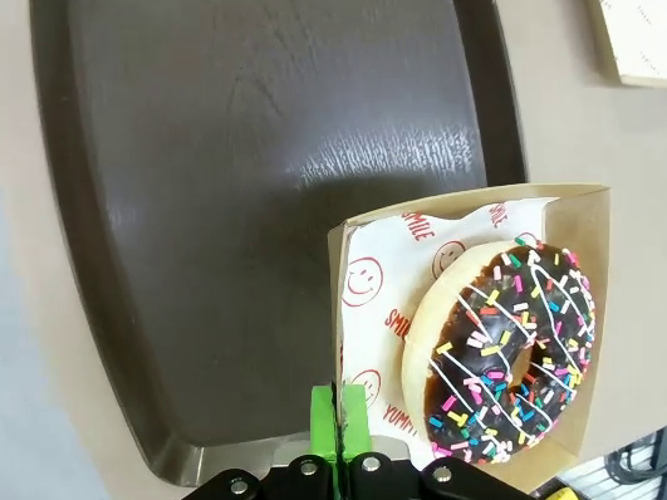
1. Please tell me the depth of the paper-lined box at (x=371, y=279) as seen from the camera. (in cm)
14.3 cm.
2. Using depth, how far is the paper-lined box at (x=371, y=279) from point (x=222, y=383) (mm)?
196 mm.
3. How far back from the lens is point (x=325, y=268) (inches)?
11.3 in.
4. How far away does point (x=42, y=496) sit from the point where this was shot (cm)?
31.1 cm.
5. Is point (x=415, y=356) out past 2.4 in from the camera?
Yes.
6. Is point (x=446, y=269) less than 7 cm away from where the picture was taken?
No.
